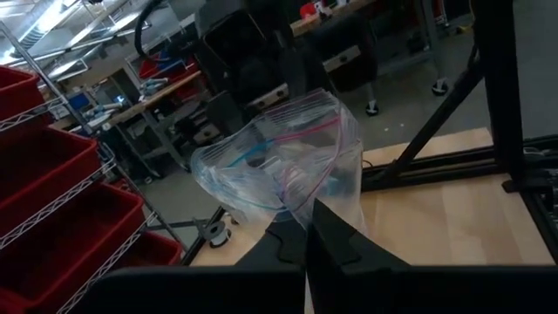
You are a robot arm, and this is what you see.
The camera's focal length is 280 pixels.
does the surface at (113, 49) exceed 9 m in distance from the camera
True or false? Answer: False
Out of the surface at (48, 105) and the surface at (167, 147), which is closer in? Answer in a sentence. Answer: In this photo, of the surface at (48, 105) and the surface at (167, 147), the one closer to the camera is the surface at (48, 105).
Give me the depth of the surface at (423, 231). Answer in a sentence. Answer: The range from the camera to the surface at (423, 231) is 0.5 m.
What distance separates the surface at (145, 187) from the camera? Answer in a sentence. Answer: In camera coordinates, the surface at (145, 187) has a depth of 3.9 m.
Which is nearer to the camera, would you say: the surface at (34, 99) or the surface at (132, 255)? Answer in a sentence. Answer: Comparing the surface at (34, 99) and the surface at (132, 255), the smaller distance from the camera belongs to the surface at (34, 99).
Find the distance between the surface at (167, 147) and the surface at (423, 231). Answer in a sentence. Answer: The direct distance between the surface at (167, 147) and the surface at (423, 231) works out to 3.5 m.
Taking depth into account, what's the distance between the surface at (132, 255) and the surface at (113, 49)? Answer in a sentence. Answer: A string stretched from the surface at (132, 255) to the surface at (113, 49) would measure 4.6 m.
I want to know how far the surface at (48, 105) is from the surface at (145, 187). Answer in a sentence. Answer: The real-world distance between the surface at (48, 105) and the surface at (145, 187) is approximately 3.0 m.
